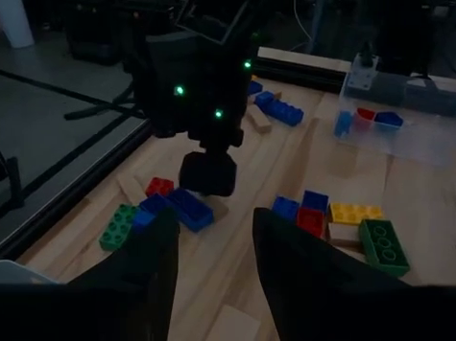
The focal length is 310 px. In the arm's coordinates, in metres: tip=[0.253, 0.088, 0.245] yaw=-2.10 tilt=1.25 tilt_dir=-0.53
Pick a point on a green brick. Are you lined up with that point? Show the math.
Green brick: pixel (117, 226)
Going straight down, the gripper lands: below the image
Offset right in the image ≈ -0.107 m
Offset up in the image ≈ 0.195 m
Image right, in the arm's axes = (cos(yaw), sin(yaw)) = (cos(-2.10), sin(-2.10)) = (-0.505, -0.863)
Image up, in the arm's axes = (-sin(yaw), cos(yaw)) = (0.863, -0.505)
Move = offset right × image right + offset up × image up = -0.107 × (-0.505, -0.863) + 0.195 × (0.863, -0.505) = (0.222, -0.006) m
Goal = tip + move = (0.253, 0.088) + (0.222, -0.006) = (0.475, 0.082) m
Distance to move = √(0.222² + (-0.006)²) = 0.222 m
Lined up (within 0.02 m)? 0.222 ≥ 0.02, so no
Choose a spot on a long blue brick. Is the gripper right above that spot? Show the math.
Long blue brick: pixel (191, 209)
Going straight down, the gripper lands: below the image
Offset right in the image ≈ -0.012 m
Offset up in the image ≈ 0.221 m
Image right, in the arm's axes = (cos(yaw), sin(yaw)) = (cos(-2.10), sin(-2.10)) = (-0.505, -0.863)
Image up, in the arm's axes = (-sin(yaw), cos(yaw)) = (0.863, -0.505)
Move = offset right × image right + offset up × image up = -0.012 × (-0.505, -0.863) + 0.221 × (0.863, -0.505) = (0.197, -0.101) m
Goal = tip + move = (0.253, 0.088) + (0.197, -0.101) = (0.450, -0.013) m
Distance to move = √(0.197² + (-0.101)²) = 0.221 m
Lined up (within 0.02 m)? 0.221 ≥ 0.02, so no
